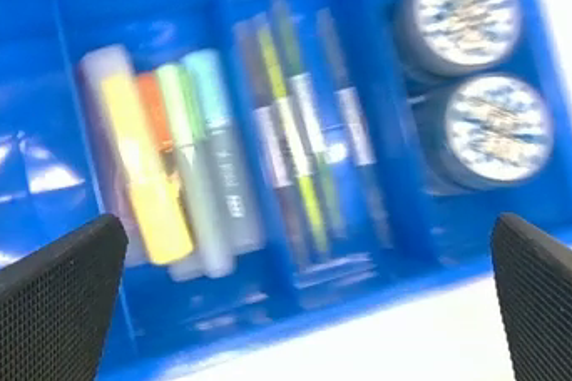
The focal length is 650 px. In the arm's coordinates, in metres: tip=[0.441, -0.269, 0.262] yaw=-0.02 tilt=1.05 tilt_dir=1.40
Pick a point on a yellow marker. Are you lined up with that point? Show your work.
Yellow marker: at (109, 69)
Going straight down, the gripper lands at: (206, 266)
Gap right in the picture ≈ -0.057 m
Gap up in the picture ≈ 0.104 m
Picture right, in the arm's axes = (cos(yaw), sin(yaw)) = (cos(-0.02), sin(-0.02)) = (1.000, -0.020)
Picture up, in the arm's axes = (-sin(yaw), cos(yaw)) = (0.020, 1.000)
Move = gap right × picture right + gap up × picture up = -0.057 × (1.000, -0.020) + 0.104 × (0.020, 1.000) = (-0.055, 0.105) m
Target = tip + move = (0.441, -0.269) + (-0.055, 0.105) = (0.386, -0.164) m
Length of the move = √((-0.055)² + 0.105²) = 0.119 m
Lined up (within 0.02 m)? 0.119 ≥ 0.02, so no
